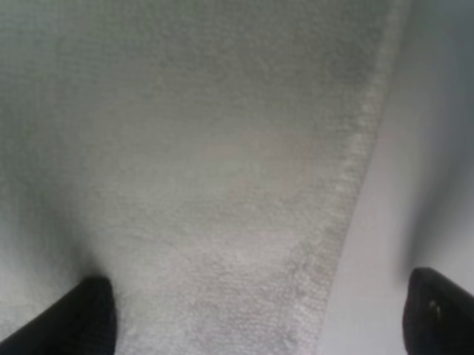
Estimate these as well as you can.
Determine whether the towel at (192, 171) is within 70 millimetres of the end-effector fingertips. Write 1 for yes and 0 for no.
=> 1
